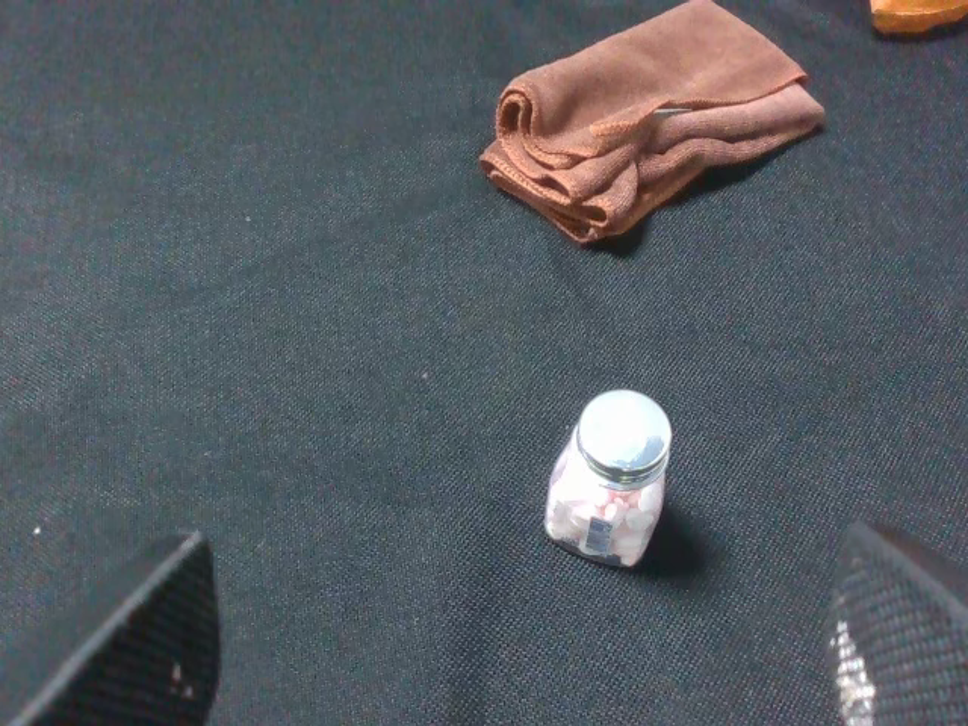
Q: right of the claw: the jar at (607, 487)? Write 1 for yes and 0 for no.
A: 1
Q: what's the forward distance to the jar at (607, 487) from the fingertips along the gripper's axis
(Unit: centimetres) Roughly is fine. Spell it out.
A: Seventeen centimetres
